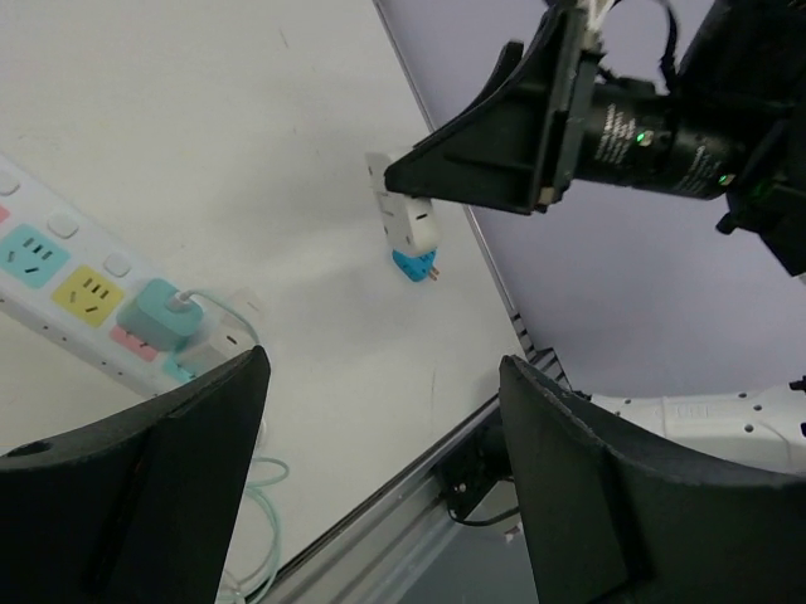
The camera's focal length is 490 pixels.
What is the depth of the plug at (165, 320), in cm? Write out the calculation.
Actual span ~ 4.3 cm
Endpoints: (135, 298), (189, 338)
Span in the image = sqrt((189 - 135)**2 + (338 - 298)**2) = 67 px
Depth = focal length * actual span / span in the image = 490 * 4.3 / 67 = 31.4 cm
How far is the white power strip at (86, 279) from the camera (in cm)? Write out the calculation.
Actual span ~ 8.2 cm
Endpoints: (46, 336), (116, 238)
Span in the image = sqrt((116 - 46)**2 + (336 - 238)**2) = 120 px
Depth = focal length * actual span / span in the image = 490 * 8.2 / 120 = 33.5 cm
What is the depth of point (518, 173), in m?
0.263
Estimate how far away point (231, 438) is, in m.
0.120
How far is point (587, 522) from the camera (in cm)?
8.0
